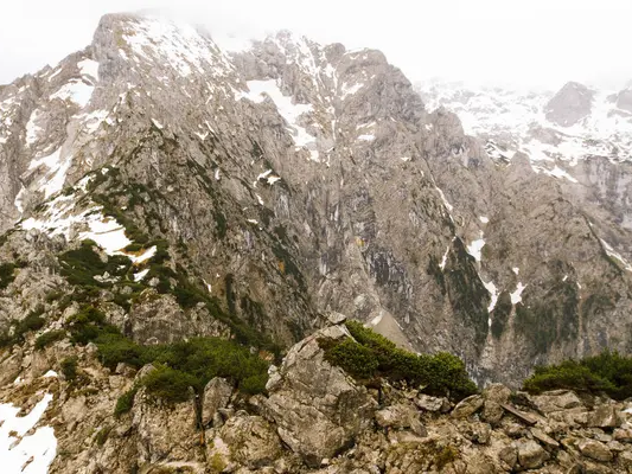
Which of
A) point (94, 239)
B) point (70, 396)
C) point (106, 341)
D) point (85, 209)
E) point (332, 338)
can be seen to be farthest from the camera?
point (85, 209)

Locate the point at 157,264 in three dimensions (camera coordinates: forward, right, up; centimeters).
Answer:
(5502, -2105, -373)

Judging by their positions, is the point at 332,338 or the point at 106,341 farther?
the point at 106,341

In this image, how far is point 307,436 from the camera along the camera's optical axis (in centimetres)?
1601

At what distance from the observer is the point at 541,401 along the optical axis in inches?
677

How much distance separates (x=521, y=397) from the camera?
16.9 metres

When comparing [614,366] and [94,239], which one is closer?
[614,366]

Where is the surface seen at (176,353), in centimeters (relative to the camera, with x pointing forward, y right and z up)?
(2469, -831, -694)

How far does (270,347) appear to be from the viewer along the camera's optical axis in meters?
61.1

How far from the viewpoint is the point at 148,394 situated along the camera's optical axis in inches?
736

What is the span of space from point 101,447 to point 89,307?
1653cm

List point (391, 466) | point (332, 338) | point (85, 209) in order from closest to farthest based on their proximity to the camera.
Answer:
point (391, 466), point (332, 338), point (85, 209)

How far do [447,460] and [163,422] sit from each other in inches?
452

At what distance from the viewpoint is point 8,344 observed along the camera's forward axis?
28.4m

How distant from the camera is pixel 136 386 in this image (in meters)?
20.1

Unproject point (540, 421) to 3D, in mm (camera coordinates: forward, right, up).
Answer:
(15537, 8110, -6698)

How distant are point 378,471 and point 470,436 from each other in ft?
11.6

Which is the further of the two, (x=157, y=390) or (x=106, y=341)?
(x=106, y=341)

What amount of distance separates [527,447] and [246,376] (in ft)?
39.2

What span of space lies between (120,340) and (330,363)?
59.4 feet

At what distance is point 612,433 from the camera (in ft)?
48.9

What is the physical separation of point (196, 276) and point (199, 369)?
51463 mm

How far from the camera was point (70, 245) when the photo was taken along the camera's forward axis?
5942 cm
